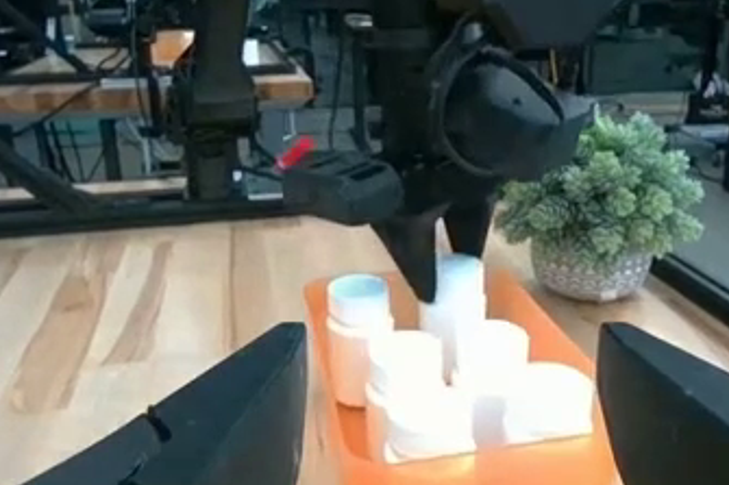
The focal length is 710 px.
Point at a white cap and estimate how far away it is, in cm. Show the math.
Pixel: (357, 294)
Edge pixels: (329, 301), (388, 301)
Span in the image = 388 - 329 = 59 px
Actual span ≈ 3.3 cm
Distance = focal length × actual span / span in the image = 710 × 3.3 / 59 = 39.7 cm
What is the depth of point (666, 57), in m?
4.442
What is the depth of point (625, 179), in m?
0.488
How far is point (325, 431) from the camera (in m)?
0.408
